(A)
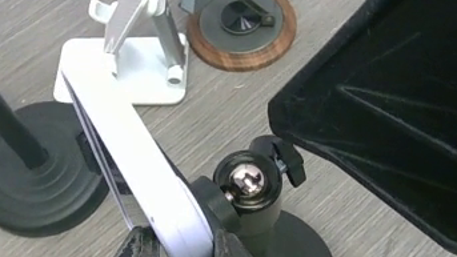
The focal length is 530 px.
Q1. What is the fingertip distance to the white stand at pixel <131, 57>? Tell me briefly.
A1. About 12 inches.

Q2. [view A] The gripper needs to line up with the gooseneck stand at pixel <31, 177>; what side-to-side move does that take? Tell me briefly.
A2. Something like 5 inches to the left.

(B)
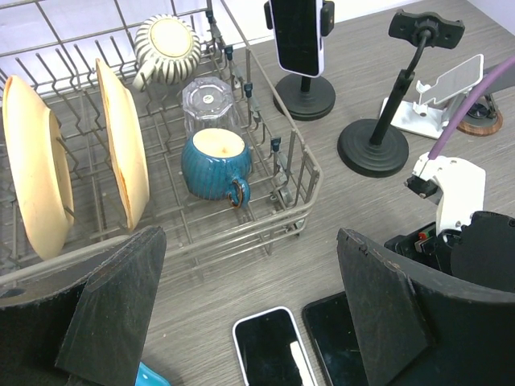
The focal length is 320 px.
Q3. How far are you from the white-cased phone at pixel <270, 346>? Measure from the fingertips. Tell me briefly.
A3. Looks like 10 inches.

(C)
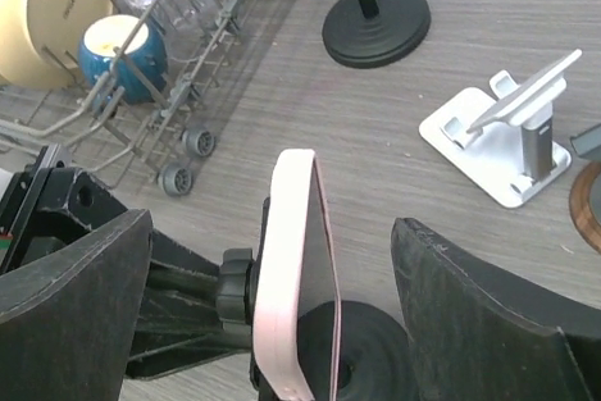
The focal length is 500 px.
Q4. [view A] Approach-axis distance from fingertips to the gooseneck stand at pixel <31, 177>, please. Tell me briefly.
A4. 7 inches or so.

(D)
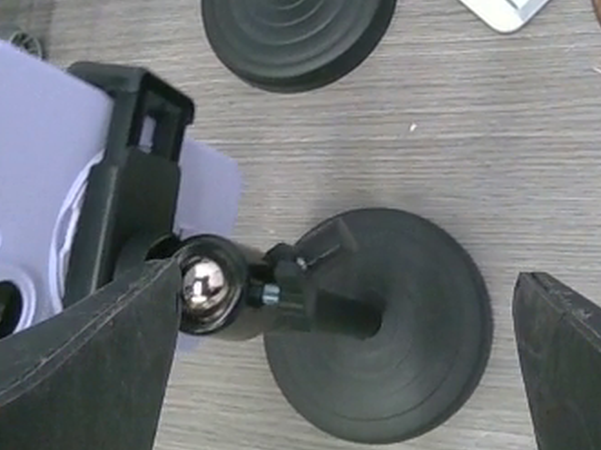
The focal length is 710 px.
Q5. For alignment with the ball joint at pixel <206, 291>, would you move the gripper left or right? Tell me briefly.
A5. Left, judging by the image.

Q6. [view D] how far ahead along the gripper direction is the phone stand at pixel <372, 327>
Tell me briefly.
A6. 3 inches forward.

